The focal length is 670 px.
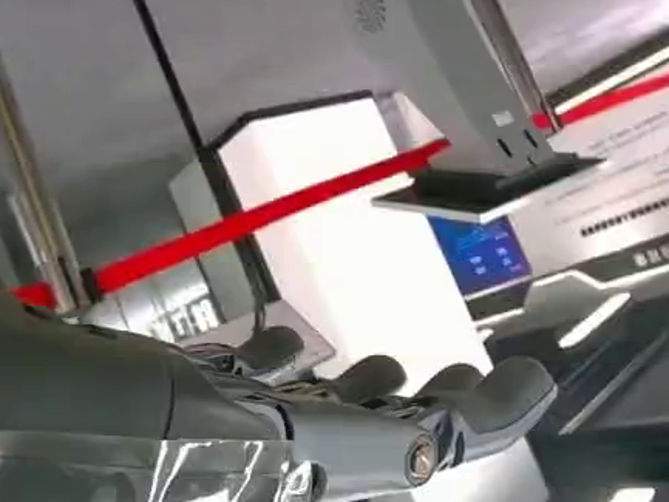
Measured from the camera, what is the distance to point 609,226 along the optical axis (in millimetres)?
6950

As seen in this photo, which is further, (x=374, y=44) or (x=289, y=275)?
(x=289, y=275)

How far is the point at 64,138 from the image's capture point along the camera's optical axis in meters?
2.893

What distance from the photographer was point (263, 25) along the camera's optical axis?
2582mm

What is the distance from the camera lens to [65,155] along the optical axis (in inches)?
121.46

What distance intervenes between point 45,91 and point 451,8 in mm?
1606

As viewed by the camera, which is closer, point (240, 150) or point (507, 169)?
point (507, 169)

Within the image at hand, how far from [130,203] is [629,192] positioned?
5023 mm

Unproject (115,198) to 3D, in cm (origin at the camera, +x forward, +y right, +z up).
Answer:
(398.1, -127.1, 31.2)

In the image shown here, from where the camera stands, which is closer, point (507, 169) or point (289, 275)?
point (507, 169)

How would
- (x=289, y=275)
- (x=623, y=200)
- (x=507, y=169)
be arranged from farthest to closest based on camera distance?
(x=623, y=200)
(x=289, y=275)
(x=507, y=169)

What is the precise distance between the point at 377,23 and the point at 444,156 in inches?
13.36

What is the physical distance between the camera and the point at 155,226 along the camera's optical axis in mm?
4302

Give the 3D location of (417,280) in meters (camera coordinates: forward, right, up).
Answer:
(3.783, 0.480, -0.163)

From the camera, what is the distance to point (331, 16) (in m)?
2.754

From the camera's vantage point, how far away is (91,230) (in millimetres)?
4043

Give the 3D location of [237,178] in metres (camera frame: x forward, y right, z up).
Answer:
(3.844, -0.546, 0.419)

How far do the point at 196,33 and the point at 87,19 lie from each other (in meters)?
0.448

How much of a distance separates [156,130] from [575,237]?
5343 millimetres

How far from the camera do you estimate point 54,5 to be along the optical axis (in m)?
1.923

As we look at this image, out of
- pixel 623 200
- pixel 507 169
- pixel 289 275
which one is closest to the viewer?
pixel 507 169

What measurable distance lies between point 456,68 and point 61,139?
205.4cm

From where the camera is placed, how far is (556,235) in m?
7.373
